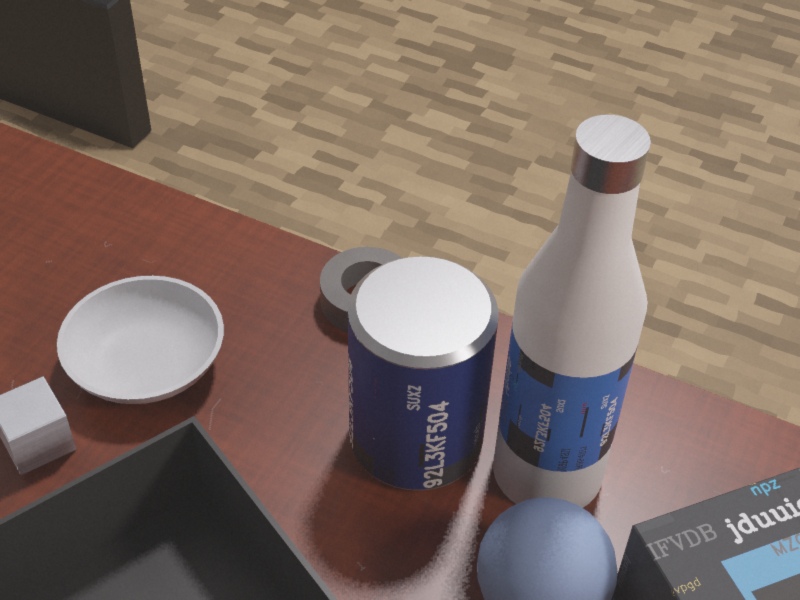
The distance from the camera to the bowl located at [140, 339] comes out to 70.0 centimeters.
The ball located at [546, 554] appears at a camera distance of 53.9 centimeters.
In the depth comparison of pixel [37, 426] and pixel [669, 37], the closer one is pixel [37, 426].
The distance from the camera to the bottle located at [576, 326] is 52.4 centimeters.
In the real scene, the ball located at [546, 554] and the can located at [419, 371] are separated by 10.2 centimeters, point to point.
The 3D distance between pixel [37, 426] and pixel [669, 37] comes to 171.9 centimeters.
